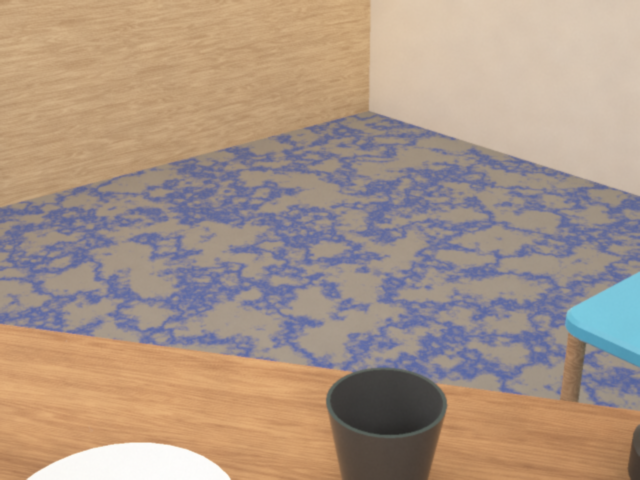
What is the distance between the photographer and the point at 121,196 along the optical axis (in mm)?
3044

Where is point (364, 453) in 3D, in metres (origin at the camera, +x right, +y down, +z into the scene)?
(0.030, 0.145, 0.612)

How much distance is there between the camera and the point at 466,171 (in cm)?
323.7

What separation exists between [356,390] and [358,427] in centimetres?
3.0

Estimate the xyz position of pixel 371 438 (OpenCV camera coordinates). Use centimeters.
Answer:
(3.4, 13.3, 60.1)

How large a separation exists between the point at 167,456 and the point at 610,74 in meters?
2.643

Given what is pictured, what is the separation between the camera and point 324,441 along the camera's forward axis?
72.1 centimetres

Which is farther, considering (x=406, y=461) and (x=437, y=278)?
(x=437, y=278)

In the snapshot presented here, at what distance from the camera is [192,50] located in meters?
3.255

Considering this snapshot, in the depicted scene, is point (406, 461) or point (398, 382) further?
point (398, 382)

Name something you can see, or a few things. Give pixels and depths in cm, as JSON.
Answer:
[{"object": "cup", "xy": [385, 414], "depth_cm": 68.2}]

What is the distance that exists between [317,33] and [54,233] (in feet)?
4.651

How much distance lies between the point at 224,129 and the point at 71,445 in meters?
2.809

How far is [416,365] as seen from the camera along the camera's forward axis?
207.7cm

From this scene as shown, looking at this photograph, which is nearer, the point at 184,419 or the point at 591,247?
the point at 184,419

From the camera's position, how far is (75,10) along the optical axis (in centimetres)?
292.0

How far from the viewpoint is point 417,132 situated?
3.653 m

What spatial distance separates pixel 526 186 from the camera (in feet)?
10.165
